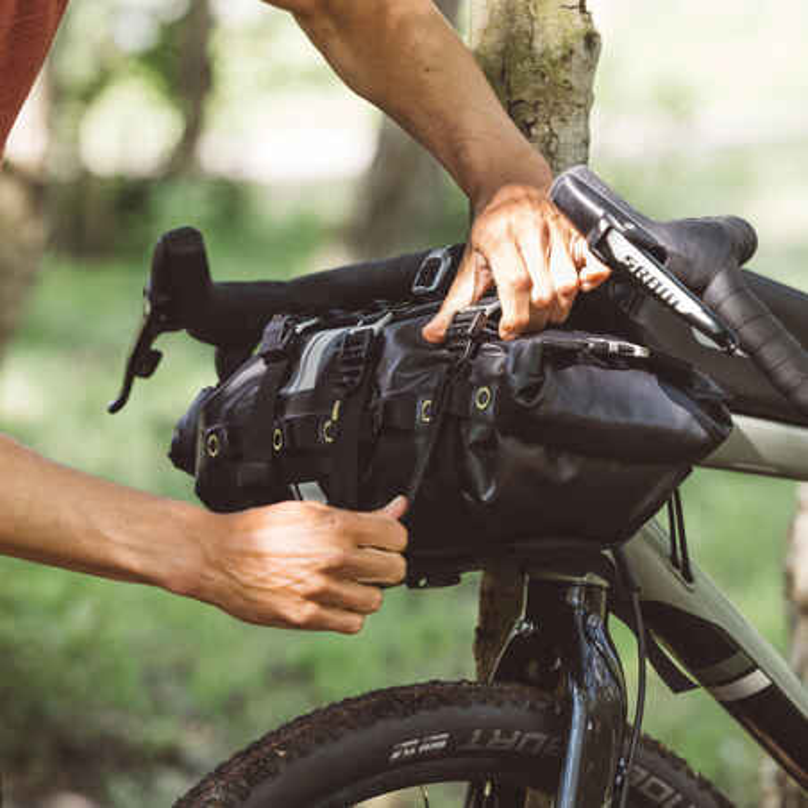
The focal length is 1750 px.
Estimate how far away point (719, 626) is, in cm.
111.0
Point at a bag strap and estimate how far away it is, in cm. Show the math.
Pixel: (451, 370)
Edge pixels: (410, 508), (481, 304)
Span in pixels = √((481 - 410)² + (508 - 304)²) = 216 px
True span ≈ 12.0 cm
Depth = focal length × true span / span in pixels = 1750 × 12.0 / 216 = 97.2 cm
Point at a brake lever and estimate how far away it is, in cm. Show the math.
Pixel: (635, 254)
Edge pixels: (556, 179), (737, 351)
Span in pixels = √((737 - 556)² + (351 - 179)²) = 250 px
True span ≈ 13.7 cm
Depth = focal length × true span / span in pixels = 1750 × 13.7 / 250 = 95.9 cm
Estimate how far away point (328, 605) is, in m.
0.933
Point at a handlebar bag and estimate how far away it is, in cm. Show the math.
Pixel: (454, 431)
Edge pixels: (186, 420), (723, 437)
Span in pixels = √((723 - 186)² + (437 - 420)²) = 537 px
True span ≈ 29.4 cm
Depth = focal length × true span / span in pixels = 1750 × 29.4 / 537 = 95.8 cm
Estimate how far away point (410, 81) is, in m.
1.129
